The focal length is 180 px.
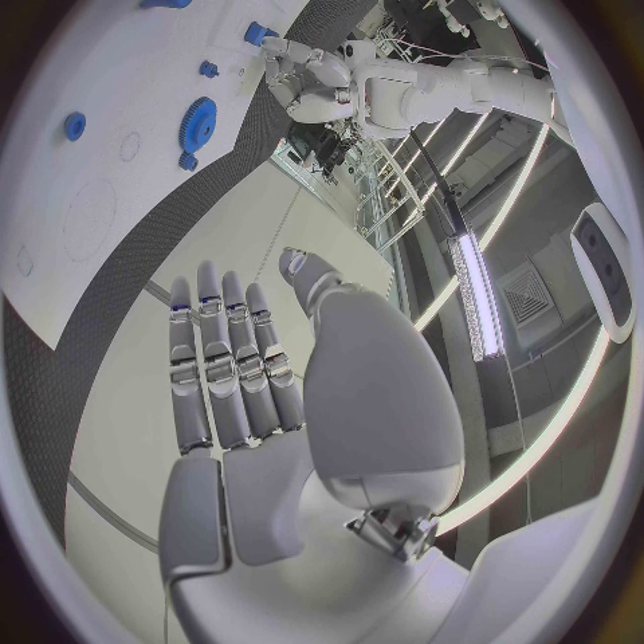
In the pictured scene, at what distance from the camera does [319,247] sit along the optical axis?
1.421 m

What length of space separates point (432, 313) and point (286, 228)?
1.533 metres

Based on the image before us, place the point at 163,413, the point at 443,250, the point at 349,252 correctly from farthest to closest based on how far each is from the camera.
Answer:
the point at 443,250 > the point at 349,252 > the point at 163,413

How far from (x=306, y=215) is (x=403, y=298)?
1.905m

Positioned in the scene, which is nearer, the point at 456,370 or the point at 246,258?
the point at 246,258

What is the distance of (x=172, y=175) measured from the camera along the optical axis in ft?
0.560

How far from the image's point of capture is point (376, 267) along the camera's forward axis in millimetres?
1606

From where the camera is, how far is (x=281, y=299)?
1.377m

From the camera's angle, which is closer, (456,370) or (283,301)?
(283,301)

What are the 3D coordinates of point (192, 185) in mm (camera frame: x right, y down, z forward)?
(-227, -201, 252)

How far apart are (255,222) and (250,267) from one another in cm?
28.2

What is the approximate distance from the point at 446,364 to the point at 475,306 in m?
1.939

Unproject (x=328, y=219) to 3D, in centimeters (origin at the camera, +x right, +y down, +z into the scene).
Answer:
(9.7, -68.0, 141.0)

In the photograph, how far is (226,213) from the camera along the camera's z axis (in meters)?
1.148

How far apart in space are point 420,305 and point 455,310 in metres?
0.539

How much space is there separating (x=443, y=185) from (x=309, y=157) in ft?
6.406

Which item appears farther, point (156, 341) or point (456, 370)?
point (456, 370)

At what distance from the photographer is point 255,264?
1.280 metres

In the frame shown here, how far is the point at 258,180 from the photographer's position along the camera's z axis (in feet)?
3.902

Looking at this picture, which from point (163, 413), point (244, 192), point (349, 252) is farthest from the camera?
point (349, 252)

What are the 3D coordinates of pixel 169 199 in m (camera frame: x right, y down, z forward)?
(-0.233, -0.157, 0.208)

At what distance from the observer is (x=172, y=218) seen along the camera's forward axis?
0.245 meters

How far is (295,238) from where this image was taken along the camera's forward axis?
1.368 metres
